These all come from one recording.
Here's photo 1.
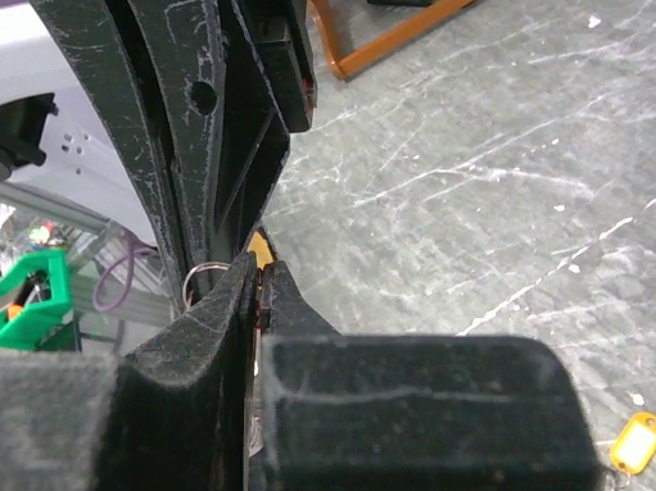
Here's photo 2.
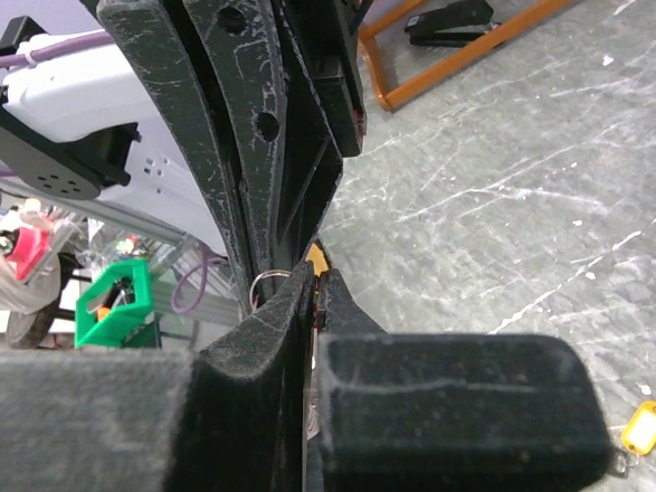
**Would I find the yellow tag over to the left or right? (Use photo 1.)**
right

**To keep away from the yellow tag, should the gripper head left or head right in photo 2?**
left

